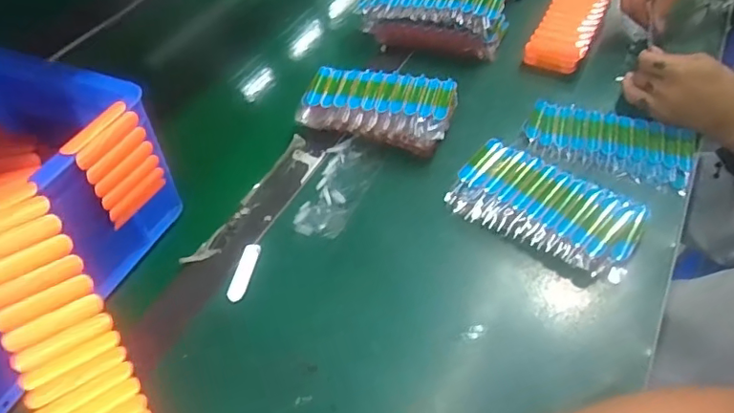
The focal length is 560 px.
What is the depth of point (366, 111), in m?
0.58
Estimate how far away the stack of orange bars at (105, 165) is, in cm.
46.2
